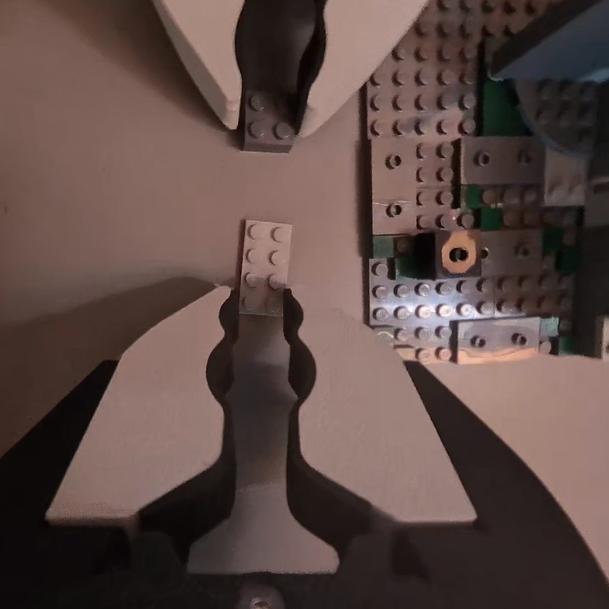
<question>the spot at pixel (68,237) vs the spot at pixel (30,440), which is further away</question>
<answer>Seen from the camera, of the spot at pixel (68,237) and the spot at pixel (30,440) the further one is the spot at pixel (68,237).</answer>
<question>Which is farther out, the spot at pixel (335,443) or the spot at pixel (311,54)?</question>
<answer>Checking the spot at pixel (335,443) against the spot at pixel (311,54), the farther from the camera turns out to be the spot at pixel (311,54).</answer>
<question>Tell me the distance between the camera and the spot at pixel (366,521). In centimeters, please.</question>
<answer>From the lens, the spot at pixel (366,521) is about 6.5 centimetres away.</answer>
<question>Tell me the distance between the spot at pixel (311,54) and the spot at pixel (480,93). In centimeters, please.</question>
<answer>The straight-line distance between the spot at pixel (311,54) and the spot at pixel (480,93) is 6.9 centimetres.</answer>
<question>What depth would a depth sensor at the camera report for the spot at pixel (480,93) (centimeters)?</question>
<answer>Relative to the camera, the spot at pixel (480,93) sits at a depth of 15.6 centimetres.</answer>
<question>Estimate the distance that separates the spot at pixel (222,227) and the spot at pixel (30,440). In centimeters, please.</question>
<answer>The distance from the spot at pixel (222,227) to the spot at pixel (30,440) is 9.1 centimetres.</answer>
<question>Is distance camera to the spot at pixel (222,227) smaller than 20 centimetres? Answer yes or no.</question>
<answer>yes</answer>
